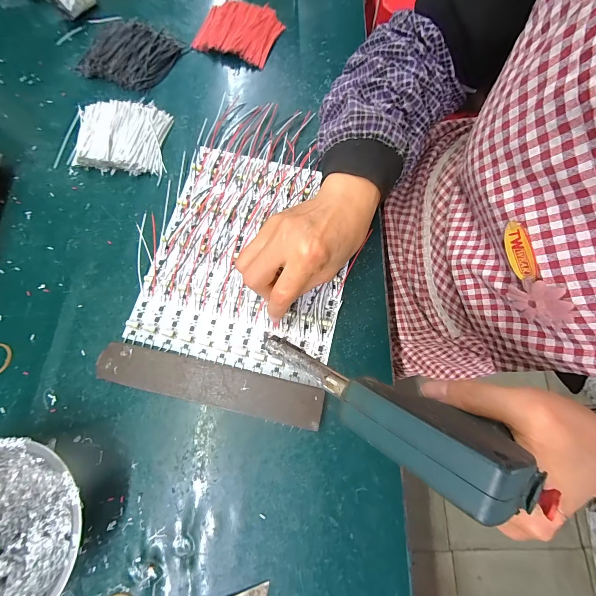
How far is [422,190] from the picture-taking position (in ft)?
1.15

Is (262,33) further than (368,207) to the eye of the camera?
Yes

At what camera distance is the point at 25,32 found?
399mm

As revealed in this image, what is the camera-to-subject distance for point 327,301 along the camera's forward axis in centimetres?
28.2

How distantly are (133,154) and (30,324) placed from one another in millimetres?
208

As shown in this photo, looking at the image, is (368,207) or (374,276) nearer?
(368,207)

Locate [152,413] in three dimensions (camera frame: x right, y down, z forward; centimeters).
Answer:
(-13.2, 10.5, 25.4)

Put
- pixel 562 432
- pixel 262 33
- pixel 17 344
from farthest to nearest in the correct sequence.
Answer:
pixel 262 33
pixel 17 344
pixel 562 432

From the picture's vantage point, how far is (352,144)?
0.819ft

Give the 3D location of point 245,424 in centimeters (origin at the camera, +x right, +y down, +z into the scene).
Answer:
(-4.7, 11.4, 25.2)

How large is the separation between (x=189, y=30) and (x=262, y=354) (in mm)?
459

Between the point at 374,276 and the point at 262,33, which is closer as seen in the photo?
the point at 374,276

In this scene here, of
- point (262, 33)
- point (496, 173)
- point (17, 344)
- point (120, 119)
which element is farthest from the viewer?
point (262, 33)

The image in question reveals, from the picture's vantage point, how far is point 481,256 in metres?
0.25

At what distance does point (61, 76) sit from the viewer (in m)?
0.37

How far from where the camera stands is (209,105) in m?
0.35

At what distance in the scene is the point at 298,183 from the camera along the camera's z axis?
0.32 m

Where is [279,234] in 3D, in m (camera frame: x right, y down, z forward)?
(-0.014, -0.047, 0.210)

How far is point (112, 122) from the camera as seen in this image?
323 millimetres

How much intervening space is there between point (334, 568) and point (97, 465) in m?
0.21

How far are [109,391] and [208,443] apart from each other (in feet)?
0.34

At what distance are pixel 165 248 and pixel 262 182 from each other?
5.01 inches

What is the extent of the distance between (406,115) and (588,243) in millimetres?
177
